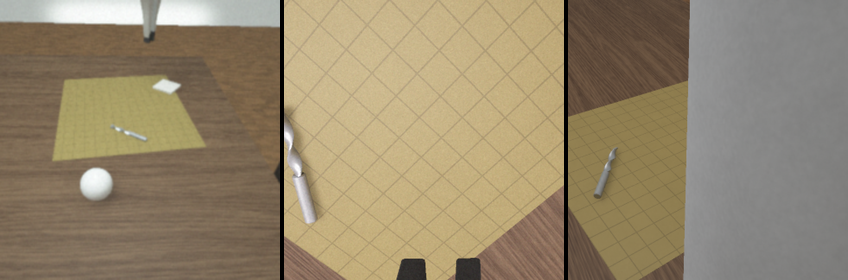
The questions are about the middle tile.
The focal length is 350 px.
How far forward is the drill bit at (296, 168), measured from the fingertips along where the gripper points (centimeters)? 17.1 cm
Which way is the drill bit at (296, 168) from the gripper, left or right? Left
